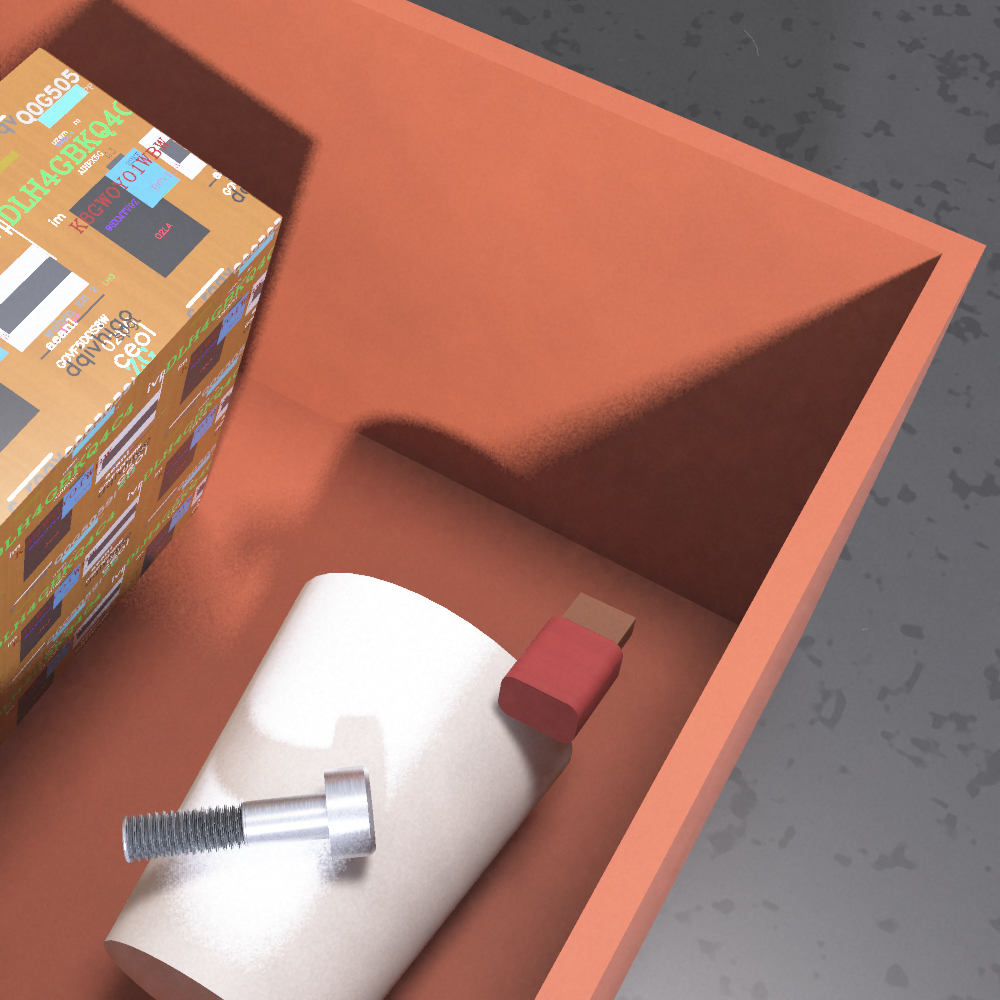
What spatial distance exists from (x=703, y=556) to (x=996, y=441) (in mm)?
128

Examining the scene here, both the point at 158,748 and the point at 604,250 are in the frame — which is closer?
the point at 604,250

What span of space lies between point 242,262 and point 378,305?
10.5 centimetres

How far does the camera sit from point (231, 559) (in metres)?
0.445

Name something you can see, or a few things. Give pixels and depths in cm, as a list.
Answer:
- plug [567,668]: 33.7 cm

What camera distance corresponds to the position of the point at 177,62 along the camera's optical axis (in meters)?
0.381

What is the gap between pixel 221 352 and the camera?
0.348m

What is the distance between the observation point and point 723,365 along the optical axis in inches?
14.16

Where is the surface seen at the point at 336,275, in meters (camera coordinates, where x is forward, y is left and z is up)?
(0.415, 0.046, 0.063)

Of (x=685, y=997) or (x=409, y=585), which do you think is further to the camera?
(x=409, y=585)

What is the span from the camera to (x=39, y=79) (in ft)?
1.035

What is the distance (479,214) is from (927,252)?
0.113 meters

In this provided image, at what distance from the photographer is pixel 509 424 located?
0.426 m

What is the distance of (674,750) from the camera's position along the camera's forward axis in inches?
9.35

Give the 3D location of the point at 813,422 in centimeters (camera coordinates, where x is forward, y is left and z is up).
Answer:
(35.8, -7.5, 1.9)

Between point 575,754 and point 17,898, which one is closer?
point 17,898

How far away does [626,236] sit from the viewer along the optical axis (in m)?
0.344

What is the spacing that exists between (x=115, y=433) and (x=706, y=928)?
204 millimetres
